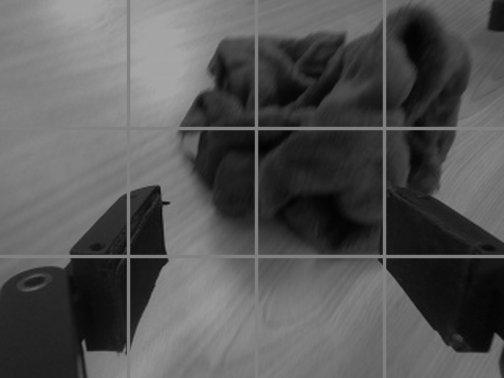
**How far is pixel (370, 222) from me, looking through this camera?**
about 6.9 inches

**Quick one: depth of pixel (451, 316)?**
about 3.0 inches

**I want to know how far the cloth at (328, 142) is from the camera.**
about 5.6 inches

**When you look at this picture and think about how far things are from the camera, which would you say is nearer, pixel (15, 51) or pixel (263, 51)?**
pixel (263, 51)

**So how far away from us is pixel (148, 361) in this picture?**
about 5.8 inches

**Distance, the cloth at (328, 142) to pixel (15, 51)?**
about 10.3 inches

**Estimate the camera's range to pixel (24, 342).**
about 2.0 inches

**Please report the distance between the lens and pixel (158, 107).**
about 9.5 inches

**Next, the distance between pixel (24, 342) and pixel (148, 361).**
about 4.4 inches

